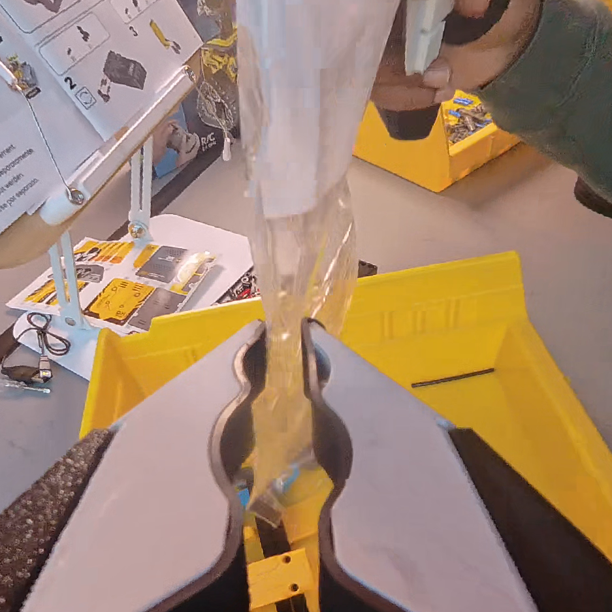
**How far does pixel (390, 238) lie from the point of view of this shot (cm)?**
The depth of pixel (390, 238) is 55.7cm.

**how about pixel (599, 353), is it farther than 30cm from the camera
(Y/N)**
Y

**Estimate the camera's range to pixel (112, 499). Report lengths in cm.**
From the viewpoint of this photo, pixel (112, 499) is 7.7cm away.

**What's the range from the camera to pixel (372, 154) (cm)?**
Seen from the camera, pixel (372, 154) lies at a depth of 65.6cm.

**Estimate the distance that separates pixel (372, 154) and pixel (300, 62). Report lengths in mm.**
Between pixel (372, 154) and pixel (300, 62), the distance is 567mm.

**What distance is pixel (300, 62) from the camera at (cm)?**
Pixel (300, 62) appears at a camera distance of 10.8cm.

